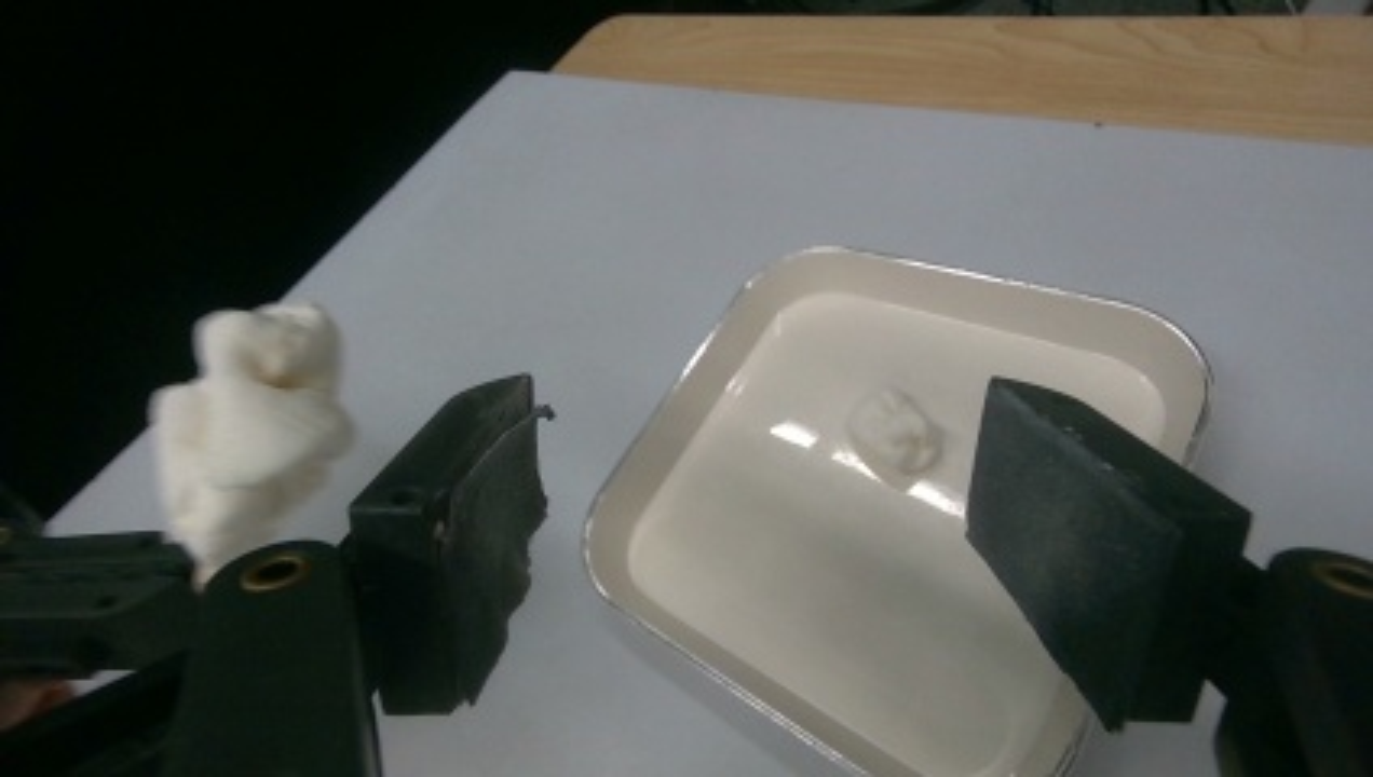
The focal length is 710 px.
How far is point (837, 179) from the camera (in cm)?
31.1
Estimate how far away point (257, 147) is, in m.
0.720
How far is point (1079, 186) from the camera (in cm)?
25.7
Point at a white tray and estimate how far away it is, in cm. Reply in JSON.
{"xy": [788, 561], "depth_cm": 21.8}
